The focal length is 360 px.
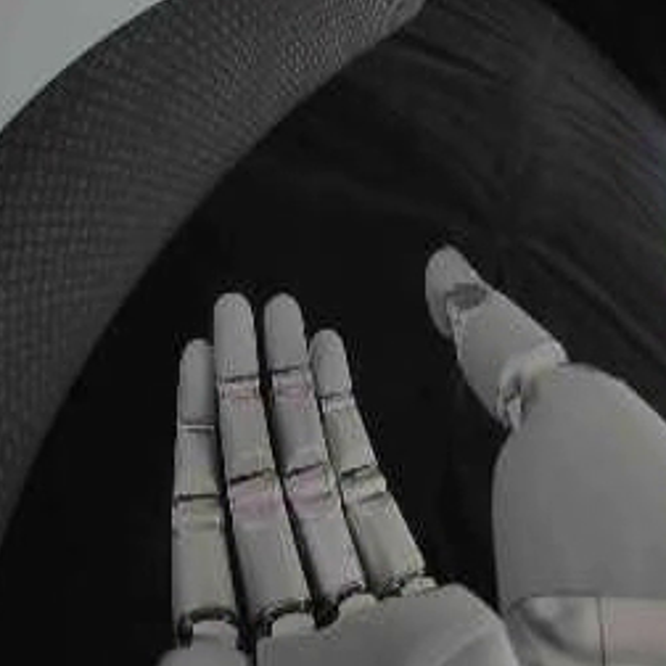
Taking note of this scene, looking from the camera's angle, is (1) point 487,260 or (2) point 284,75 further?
(1) point 487,260

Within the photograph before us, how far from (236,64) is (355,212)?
1.834ft

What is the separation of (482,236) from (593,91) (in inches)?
61.98

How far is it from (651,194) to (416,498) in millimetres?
1876

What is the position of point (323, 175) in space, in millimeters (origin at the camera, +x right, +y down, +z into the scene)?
(-31, -300, 845)

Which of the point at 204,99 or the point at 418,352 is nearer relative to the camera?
the point at 204,99

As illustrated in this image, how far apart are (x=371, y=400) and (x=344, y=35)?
0.486 metres

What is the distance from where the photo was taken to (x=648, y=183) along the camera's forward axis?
4.492 ft

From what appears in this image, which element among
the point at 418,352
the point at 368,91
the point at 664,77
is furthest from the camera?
the point at 664,77

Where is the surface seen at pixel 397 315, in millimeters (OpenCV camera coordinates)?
(135, -30, 749)

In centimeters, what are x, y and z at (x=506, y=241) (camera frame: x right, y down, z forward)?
(47.3, -21.7, 91.3)

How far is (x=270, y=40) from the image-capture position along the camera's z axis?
0.306 meters

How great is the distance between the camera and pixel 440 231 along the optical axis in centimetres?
86.4

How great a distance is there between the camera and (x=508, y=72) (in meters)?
1.297

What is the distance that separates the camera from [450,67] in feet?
3.855

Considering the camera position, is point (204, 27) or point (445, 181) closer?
point (204, 27)

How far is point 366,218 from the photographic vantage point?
82.6 cm

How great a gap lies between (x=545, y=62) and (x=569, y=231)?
1.039m

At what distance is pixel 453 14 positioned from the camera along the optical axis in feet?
4.482

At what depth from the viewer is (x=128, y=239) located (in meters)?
0.263

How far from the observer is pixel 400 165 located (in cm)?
91.6

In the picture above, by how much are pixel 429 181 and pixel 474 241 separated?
18.3cm

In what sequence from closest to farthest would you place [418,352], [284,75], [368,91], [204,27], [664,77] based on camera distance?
[204,27], [284,75], [418,352], [368,91], [664,77]
